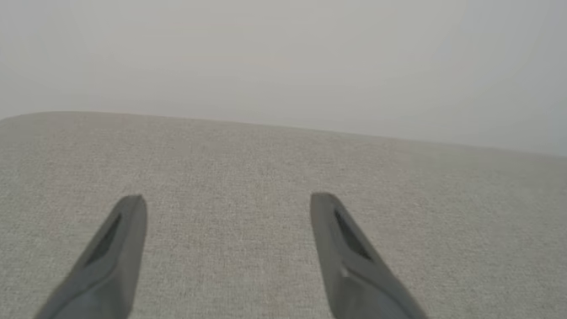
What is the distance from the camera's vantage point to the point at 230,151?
0.39 m

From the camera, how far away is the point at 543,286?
286mm

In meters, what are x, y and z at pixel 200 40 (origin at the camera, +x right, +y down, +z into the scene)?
(-0.122, -0.173, 0.584)

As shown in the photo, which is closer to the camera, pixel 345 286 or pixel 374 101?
pixel 345 286

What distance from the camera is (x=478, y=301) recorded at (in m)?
0.27

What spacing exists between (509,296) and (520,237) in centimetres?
6.2

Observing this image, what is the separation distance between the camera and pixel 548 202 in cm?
36.3

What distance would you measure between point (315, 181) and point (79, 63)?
0.43 metres

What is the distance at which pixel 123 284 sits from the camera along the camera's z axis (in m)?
0.08

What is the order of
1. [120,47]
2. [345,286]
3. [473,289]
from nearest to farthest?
[345,286]
[473,289]
[120,47]

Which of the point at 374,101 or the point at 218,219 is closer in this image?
the point at 218,219

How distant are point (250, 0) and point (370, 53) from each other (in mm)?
195

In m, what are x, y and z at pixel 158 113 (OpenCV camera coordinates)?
(-0.199, -0.073, 0.638)

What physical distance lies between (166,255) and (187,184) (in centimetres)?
8.0

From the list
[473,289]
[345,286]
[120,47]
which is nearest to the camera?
[345,286]

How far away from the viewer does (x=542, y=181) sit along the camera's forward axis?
1.284ft

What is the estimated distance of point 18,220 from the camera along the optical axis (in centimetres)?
28.6

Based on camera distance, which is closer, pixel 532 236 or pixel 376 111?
pixel 532 236

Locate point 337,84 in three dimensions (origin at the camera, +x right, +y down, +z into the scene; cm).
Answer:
(8.1, -11.6, 64.8)

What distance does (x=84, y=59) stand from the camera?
22.88 inches

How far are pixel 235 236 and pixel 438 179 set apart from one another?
19.1 cm

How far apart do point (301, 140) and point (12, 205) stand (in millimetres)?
263

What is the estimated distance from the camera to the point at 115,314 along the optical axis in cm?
8.2
